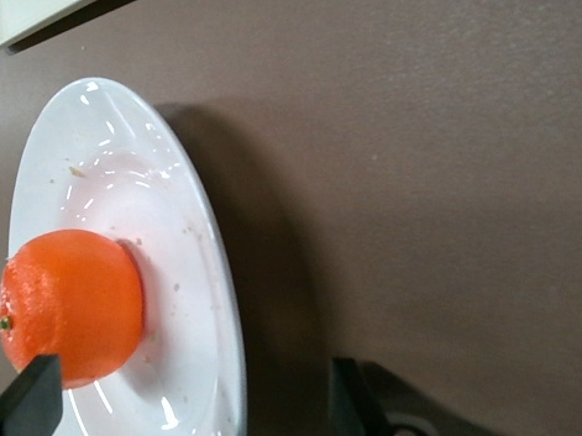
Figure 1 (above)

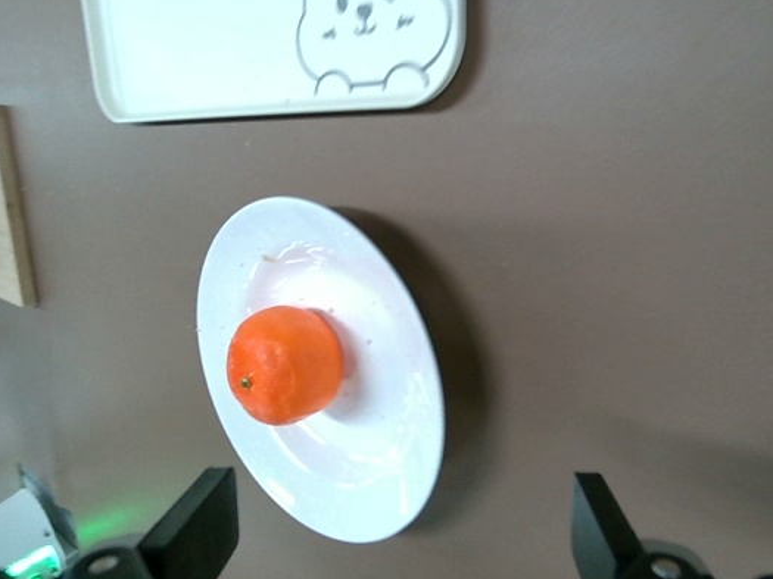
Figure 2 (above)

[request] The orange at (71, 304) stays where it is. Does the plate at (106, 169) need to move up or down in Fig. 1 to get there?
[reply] down
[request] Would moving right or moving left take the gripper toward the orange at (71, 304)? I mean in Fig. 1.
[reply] left
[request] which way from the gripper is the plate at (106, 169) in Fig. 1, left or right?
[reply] left
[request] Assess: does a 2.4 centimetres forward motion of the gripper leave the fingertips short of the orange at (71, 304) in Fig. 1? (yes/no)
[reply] Yes.
